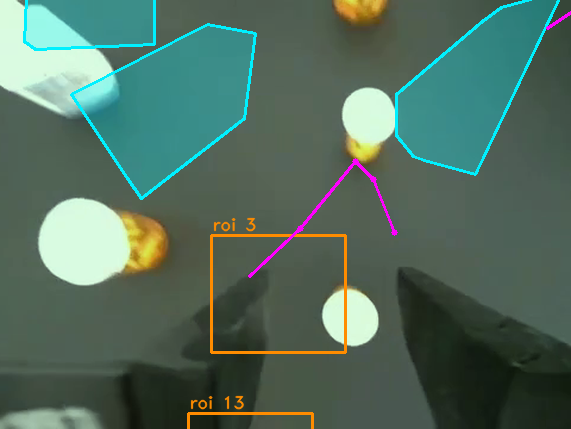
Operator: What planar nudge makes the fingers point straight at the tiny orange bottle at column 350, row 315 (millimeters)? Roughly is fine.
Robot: 17 mm right, 62 mm down
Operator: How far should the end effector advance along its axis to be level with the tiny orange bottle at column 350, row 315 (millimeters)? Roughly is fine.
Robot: roughly 72 mm
